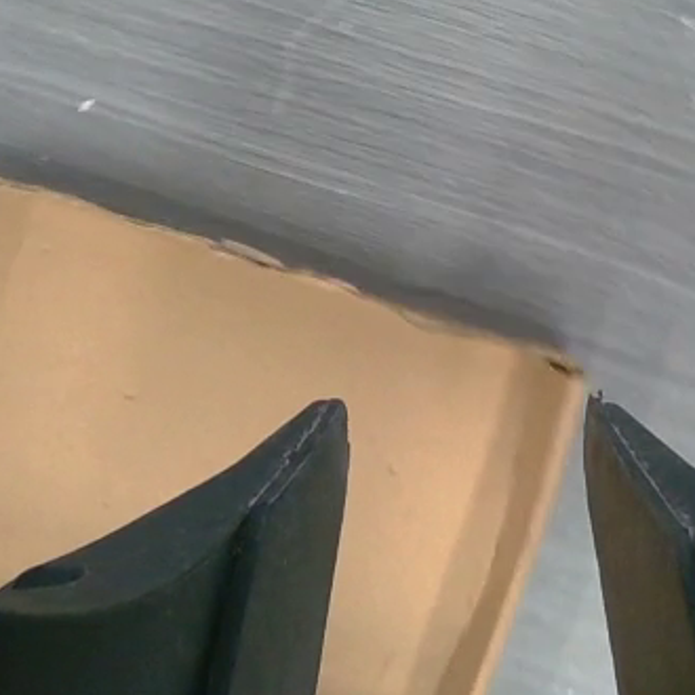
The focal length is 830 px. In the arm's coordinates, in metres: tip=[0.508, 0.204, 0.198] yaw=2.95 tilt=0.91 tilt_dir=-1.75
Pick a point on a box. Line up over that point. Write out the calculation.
Box: pixel (34, 361)
Where the gripper would land: (476, 372)
Error right in the picture ≈ -0.182 m
Error up in the picture ≈ 0.005 m
Picture right, in the arm's axes = (cos(yaw), sin(yaw)) = (cos(2.95), sin(2.95)) = (-0.982, 0.190)
Picture up, in the arm's axes = (-sin(yaw), cos(yaw)) = (-0.190, -0.982)
Move = error right × picture right + error up × picture up = -0.182 × (-0.982, 0.190) + 0.005 × (-0.190, -0.982) = (0.178, -0.039) m
Goal = tip + move = (0.508, 0.204) + (0.178, -0.039) = (0.686, 0.165) m
Distance to move = √(0.178² + (-0.039)²) = 0.182 m
Lined up before moving (within 0.02 m)? 0.182 ≥ 0.02, so no
